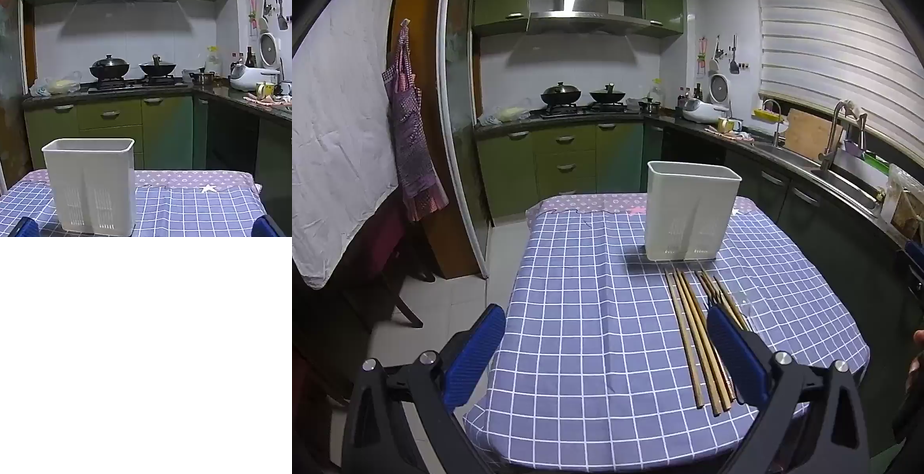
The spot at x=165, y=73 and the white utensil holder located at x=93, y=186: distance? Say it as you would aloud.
One hundred eighty-three centimetres.

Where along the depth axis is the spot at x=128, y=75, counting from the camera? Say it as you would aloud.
Two hundred thirty-nine centimetres.

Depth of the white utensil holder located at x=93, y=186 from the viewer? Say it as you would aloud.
Thirty-nine centimetres.

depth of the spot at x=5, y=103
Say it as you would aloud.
One hundred fifty centimetres.

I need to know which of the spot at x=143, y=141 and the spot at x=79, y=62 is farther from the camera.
The spot at x=79, y=62.

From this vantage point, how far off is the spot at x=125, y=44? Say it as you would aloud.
Two hundred thirty-four centimetres.

